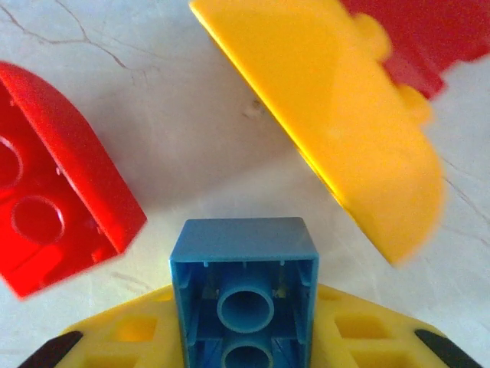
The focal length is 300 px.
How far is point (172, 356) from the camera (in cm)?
6.0
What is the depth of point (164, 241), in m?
0.10
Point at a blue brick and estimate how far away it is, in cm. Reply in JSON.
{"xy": [246, 272], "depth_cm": 7.2}
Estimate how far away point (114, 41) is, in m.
0.08
